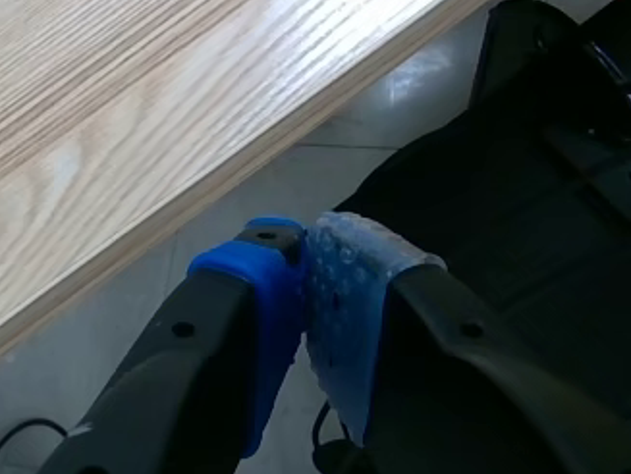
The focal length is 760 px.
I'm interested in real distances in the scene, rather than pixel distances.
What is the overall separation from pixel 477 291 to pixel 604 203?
82 mm

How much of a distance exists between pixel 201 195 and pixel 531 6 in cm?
29.1

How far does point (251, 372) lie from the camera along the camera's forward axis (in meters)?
0.103

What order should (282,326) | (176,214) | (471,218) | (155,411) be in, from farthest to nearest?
(471,218)
(176,214)
(282,326)
(155,411)

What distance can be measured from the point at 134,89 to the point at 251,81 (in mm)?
34

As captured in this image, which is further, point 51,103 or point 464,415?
point 51,103

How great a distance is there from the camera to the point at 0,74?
219 millimetres

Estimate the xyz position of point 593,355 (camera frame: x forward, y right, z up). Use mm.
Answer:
(392, 137, -59)

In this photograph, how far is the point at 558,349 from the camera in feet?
1.298

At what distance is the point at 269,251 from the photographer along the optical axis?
0.350 feet

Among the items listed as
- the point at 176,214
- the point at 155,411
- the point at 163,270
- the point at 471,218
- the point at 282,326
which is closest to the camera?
the point at 155,411

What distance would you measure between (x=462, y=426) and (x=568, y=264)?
0.344 metres

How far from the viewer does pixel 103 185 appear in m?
0.202

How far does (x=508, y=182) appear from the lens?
1.399 ft

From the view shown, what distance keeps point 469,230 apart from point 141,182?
0.838 feet

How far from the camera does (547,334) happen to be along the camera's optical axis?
0.398 meters

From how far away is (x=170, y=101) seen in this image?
208mm

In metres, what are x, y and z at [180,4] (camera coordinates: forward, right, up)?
(0.217, -0.040, 0.068)

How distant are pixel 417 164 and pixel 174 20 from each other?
0.243 m

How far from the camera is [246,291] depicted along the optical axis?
3.85 inches

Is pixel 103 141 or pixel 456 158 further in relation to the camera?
pixel 456 158

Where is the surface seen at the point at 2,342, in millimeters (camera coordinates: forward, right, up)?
(198, -84, -28)

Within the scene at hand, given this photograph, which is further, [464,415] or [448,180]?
[448,180]
